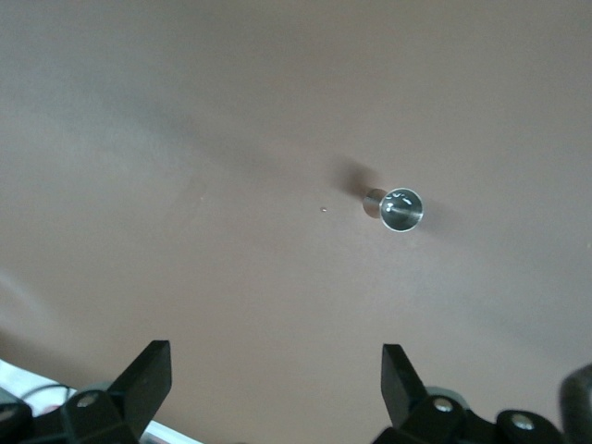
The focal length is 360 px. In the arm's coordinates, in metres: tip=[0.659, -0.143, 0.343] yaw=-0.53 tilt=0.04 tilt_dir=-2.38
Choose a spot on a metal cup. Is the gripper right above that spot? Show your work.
Metal cup: pixel (398, 207)
Going straight down, the gripper lands at: (294, 239)
Error right in the picture: about 0.119 m
Error up in the picture: about 0.050 m
Picture right, in the arm's axes = (cos(yaw), sin(yaw)) = (cos(-0.53), sin(-0.53)) = (0.863, -0.506)
Picture up, in the arm's axes = (-sin(yaw), cos(yaw)) = (0.506, 0.863)
Move = error right * picture right + error up * picture up = 0.119 * (0.863, -0.506) + 0.050 * (0.506, 0.863) = (0.128, -0.017) m
Goal = tip + move = (0.659, -0.143) + (0.128, -0.017) = (0.787, -0.160) m
Length of the move = sqrt(0.128^2 + (-0.017)^2) = 0.129 m
Lined up (within 0.02 m)? 0.129 >= 0.02, so no
